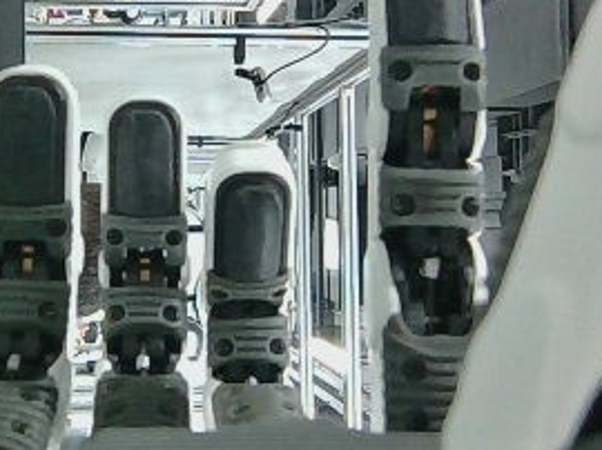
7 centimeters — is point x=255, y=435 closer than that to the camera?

no

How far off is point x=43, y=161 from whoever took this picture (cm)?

18.9

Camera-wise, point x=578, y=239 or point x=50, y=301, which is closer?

point x=578, y=239

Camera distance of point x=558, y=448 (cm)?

9.4

